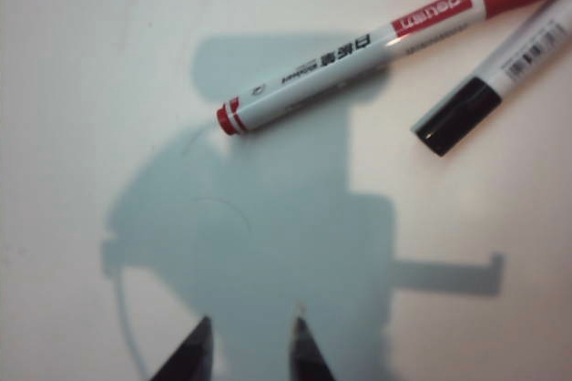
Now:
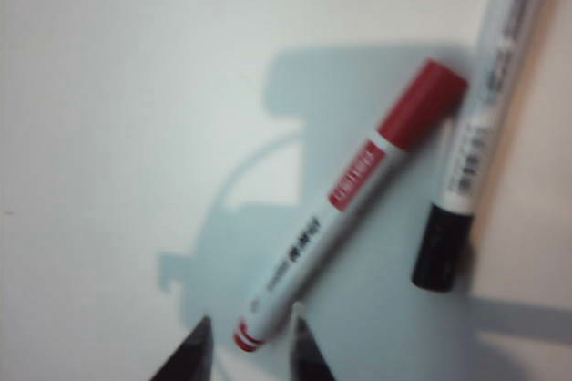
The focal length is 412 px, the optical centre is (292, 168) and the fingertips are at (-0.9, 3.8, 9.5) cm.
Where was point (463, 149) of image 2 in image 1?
[535, 37]
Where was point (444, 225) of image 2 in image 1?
[479, 95]
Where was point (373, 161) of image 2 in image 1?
[457, 7]
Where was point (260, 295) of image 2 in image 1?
[268, 83]
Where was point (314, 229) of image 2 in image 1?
[363, 44]
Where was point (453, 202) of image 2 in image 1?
[497, 79]
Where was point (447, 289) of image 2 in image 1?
[443, 154]
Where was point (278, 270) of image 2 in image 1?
[303, 69]
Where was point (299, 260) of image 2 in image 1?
[331, 64]
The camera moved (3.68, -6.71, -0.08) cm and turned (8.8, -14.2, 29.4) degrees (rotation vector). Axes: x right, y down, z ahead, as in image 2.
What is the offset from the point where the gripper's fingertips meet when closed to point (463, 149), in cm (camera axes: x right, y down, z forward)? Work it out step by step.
Same point in image 1: (535, 37)
Lens distortion: small
Without the rotation = (535, 37) rotated by (-8.8, 14.2, -29.4) degrees = (573, -53)
Disparity in y = -53 − 149 = -202 px
Pixels from centre = -53 − 168 = -221 px
Depth = (focal length × move down − pixels from centre × move ahead) ÷ disparity = (412 × (-6.71) − (-221) × (-0.08)) ÷ (-202) = (-2764.52 − 17.68) ÷ (-202) = -2782.2 ÷ (-202) = 13.8 cm
Right of the camera = (x − centre x) × depth ÷ focal length = (463 − 292) × 13.8 ÷ 412 = 5.7 cm
Down from the camera = (y − centre y) × depth ÷ focal length = (149 − 168) × 13.8 ÷ 412 = -0.6 cm
From the fingertips = (right, down, depth) − fingertips = (5.7, -0.6, 13.8) − (-0.9, 3.8, 9.5) = (6.6, -4.4, 4.3) cm
Would the fingertips close on that exact spot? no
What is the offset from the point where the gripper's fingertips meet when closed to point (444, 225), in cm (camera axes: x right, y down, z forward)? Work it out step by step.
Same point in image 1: (479, 95)
Lens distortion: small
Without the rotation = (479, 95) rotated by (-8.8, 14.2, -29.4) degrees = (552, 33)
Disparity in y = 33 − 225 = -192 px
Pixels from centre = 33 − 168 = -135 px
Depth = (focal length × move down − pixels from centre × move ahead) ÷ disparity = (412 × (-6.71) − (-135) × (-0.08)) ÷ (-192) = (-2764.52 − 10.8) ÷ (-192) = -2775.32 ÷ (-192) = 14.5 cm
Right of the camera = (x − centre x) × depth ÷ focal length = (444 − 292) × 14.5 ÷ 412 = 5.3 cm
Down from the camera = (y − centre y) × depth ÷ focal length = (225 − 168) × 14.5 ÷ 412 = 2.0 cm
From the fingertips = (right, down, depth) − fingertips = (5.3, 2.0, 14.5) − (-0.9, 3.8, 9.5) = (6.2, -1.8, 5.0) cm
Would the fingertips close on that exact spot? no
